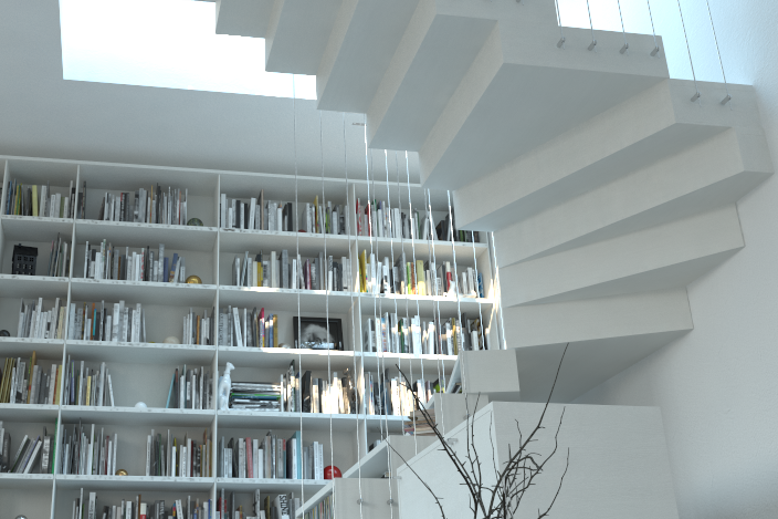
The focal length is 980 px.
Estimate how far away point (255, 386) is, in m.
5.672
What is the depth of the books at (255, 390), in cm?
565.8
